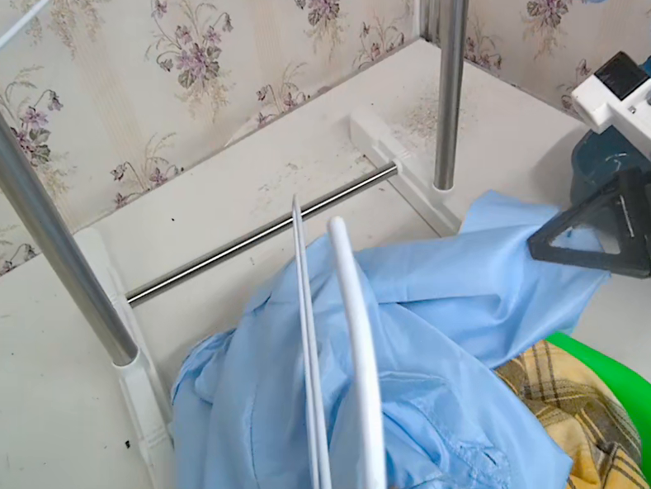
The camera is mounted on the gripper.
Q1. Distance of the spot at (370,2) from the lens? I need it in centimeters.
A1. 88.0 centimeters

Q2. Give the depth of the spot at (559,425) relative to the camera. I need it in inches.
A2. 15.8 inches

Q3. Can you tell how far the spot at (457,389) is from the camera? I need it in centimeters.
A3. 33.7 centimeters

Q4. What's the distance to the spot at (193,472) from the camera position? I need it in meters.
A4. 0.419 meters

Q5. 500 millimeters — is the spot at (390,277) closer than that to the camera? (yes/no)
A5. Yes

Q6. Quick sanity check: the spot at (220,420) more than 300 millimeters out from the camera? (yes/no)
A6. Yes

